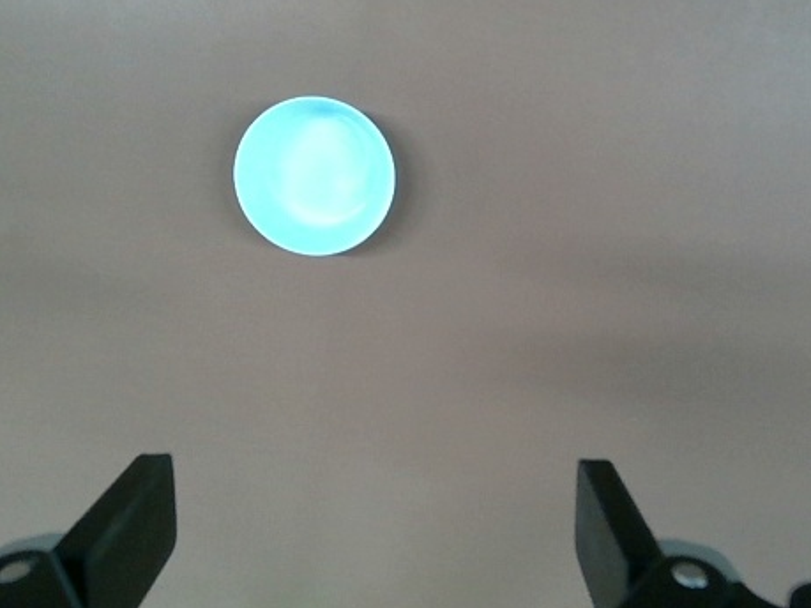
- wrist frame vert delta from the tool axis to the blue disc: Up 6 cm.
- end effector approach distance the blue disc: 39 cm.
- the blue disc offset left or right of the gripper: Left 8 cm.
